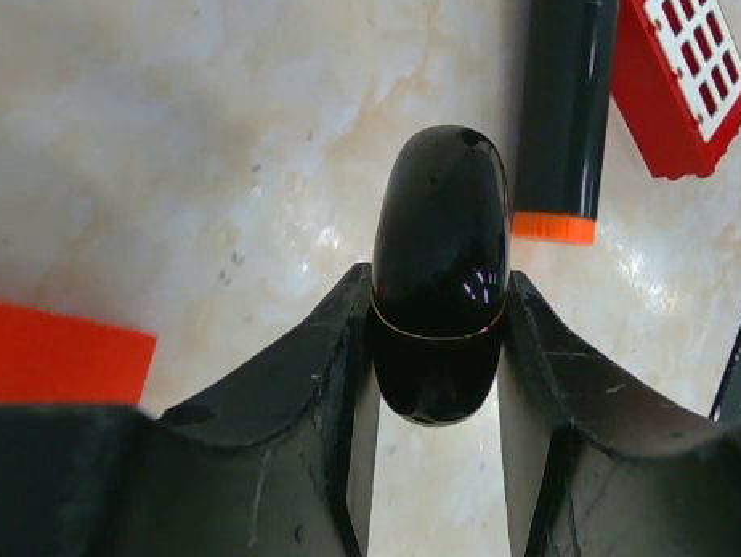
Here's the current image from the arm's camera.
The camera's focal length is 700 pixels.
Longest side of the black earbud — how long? around 5.5 cm
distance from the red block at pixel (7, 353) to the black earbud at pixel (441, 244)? around 11.7 cm
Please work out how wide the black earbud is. around 2.3 cm
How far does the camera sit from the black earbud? around 11.2 cm
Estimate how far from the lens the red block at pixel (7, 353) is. around 16.2 cm
